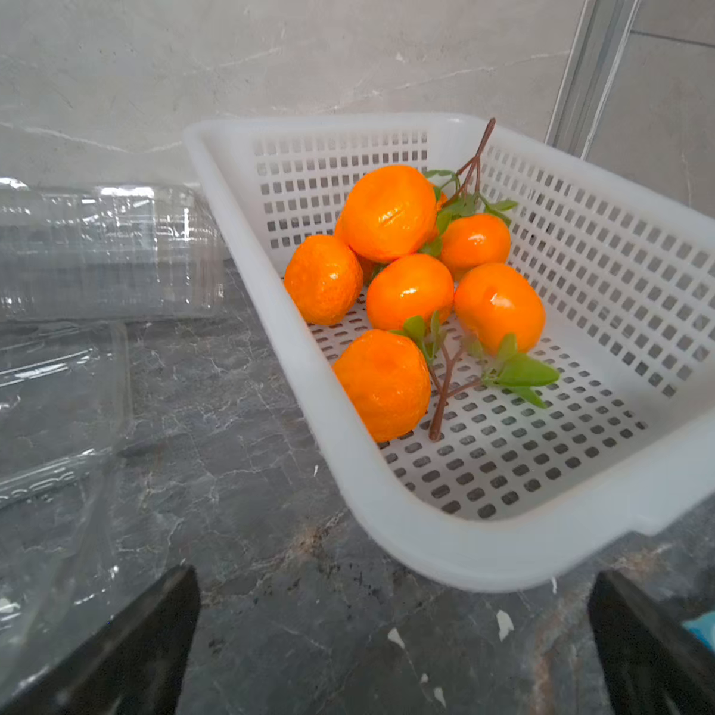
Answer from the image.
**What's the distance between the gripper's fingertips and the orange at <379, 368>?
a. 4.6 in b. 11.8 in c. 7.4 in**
a

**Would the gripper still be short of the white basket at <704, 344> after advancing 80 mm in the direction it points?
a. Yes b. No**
a

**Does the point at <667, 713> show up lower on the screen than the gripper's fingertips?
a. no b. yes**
b

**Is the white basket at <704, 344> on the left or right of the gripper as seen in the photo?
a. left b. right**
b

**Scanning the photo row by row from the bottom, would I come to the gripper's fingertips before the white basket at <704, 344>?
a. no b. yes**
b

